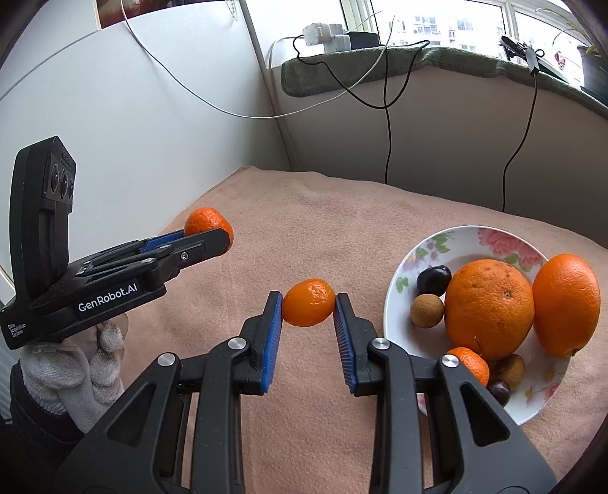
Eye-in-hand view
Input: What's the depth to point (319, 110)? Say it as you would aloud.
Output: Forty-three centimetres.
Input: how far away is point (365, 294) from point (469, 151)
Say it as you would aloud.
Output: Thirty-one centimetres.
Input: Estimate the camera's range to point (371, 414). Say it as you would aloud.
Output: Twelve centimetres.
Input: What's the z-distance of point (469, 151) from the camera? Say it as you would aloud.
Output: Thirty centimetres.
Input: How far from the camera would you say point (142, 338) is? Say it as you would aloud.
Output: Twenty-one centimetres.
